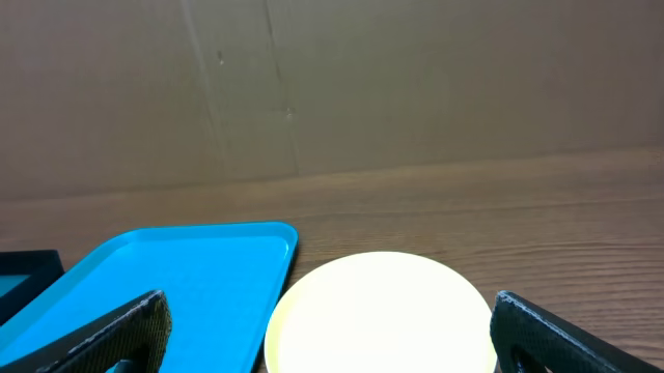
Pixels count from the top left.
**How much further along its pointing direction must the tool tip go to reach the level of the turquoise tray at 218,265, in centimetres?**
27.3 cm

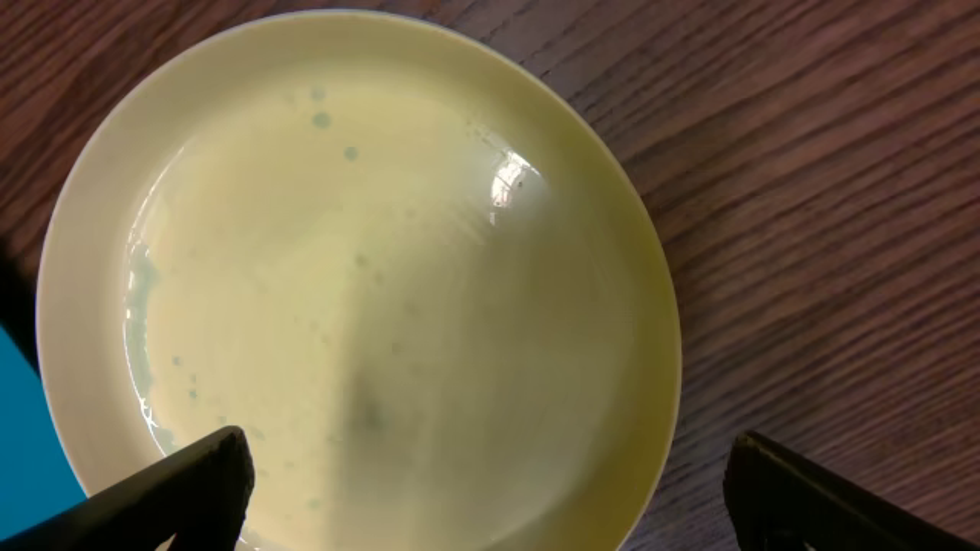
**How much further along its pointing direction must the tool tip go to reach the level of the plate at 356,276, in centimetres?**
7.3 cm

